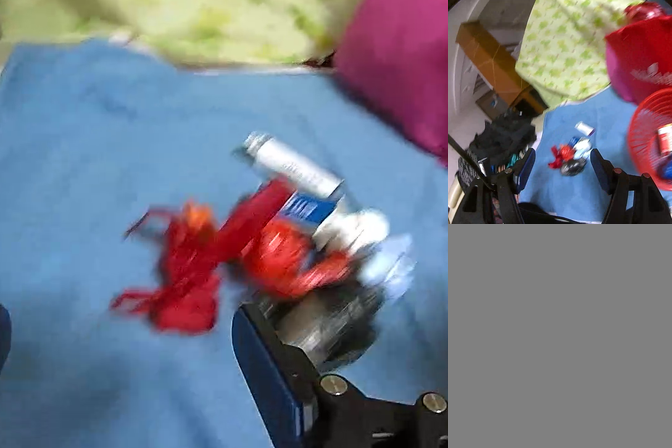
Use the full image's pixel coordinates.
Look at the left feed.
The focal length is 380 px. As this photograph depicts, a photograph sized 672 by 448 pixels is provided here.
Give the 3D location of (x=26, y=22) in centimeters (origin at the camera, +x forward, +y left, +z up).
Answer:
(84.1, 51.8, 57.6)

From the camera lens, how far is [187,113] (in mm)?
584

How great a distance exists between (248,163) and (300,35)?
0.57m

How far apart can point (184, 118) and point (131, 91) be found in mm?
120

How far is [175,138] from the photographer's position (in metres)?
0.53

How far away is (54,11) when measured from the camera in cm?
83.7

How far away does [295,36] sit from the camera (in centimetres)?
86.7

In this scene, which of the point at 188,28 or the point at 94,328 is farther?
the point at 188,28

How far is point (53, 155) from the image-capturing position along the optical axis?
1.577 feet

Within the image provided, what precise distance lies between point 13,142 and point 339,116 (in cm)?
54.0

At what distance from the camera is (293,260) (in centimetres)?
31.8

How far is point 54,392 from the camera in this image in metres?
0.25

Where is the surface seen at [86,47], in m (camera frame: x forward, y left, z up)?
(0.609, 0.239, 0.329)

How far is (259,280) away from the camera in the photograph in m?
0.32

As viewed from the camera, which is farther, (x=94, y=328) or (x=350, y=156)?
(x=350, y=156)

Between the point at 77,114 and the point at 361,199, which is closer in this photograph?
the point at 361,199

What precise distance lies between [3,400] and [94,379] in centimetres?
7.8

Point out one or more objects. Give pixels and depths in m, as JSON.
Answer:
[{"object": "white tube", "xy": [293, 164], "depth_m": 0.454}, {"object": "dark crumpled wrapper", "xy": [335, 324], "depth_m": 0.281}, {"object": "magenta cushion", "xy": [422, 47], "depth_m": 0.506}]
